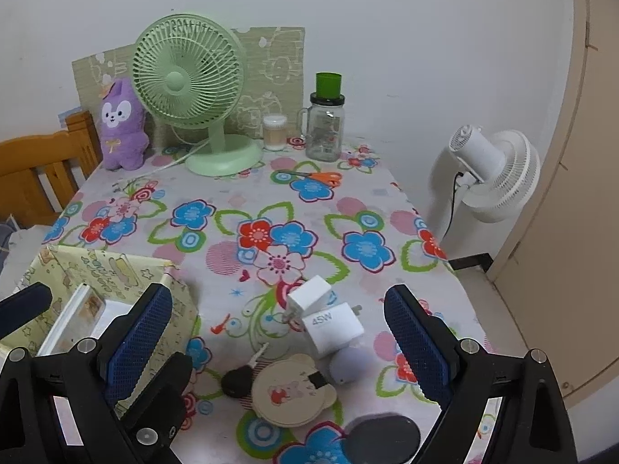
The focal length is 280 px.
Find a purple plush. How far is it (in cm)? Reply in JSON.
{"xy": [121, 127], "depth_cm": 54.4}
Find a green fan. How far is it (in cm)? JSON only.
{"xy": [189, 91], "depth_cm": 40.8}
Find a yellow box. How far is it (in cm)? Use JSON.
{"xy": [108, 285], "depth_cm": 27.9}
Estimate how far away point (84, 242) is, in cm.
40.5
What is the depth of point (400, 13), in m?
0.51
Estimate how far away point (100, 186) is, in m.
0.54
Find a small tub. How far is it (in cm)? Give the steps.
Location: (275, 132)
Opposite edges: (274, 114), (274, 150)
Size in pixels = 150 - 114 = 36 px
Physical size ~ 8.4 cm
Depth = focal length * physical size / size in pixels = 280 * 8.4 / 36 = 65.3 cm
